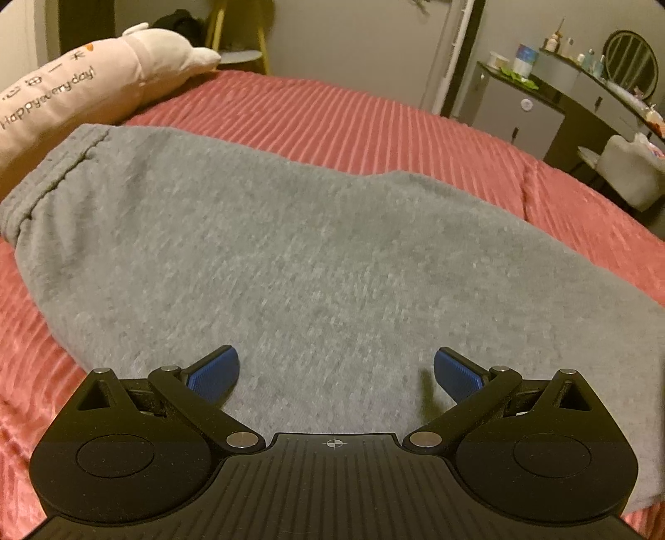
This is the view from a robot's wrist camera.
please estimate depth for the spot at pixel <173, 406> 0.070 m
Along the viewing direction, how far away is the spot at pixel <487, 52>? 1.155 m
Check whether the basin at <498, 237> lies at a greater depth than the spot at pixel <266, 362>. not in frame
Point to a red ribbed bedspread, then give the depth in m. <374, 125>, 0.377 m
